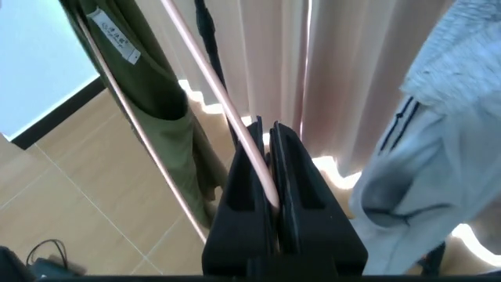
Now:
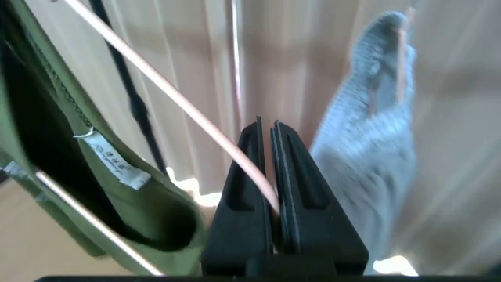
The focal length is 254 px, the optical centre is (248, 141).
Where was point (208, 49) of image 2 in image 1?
out of view
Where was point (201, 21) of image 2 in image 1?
out of view
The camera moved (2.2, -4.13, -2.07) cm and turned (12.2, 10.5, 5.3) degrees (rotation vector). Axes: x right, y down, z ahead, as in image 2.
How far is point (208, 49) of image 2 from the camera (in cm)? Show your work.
Match in image 1: out of view, so can't triangulate
Depth by eye ≈ 65.0 cm
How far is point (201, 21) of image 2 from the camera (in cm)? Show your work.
Match in image 1: out of view, so can't triangulate
Depth by eye ≈ 60.0 cm
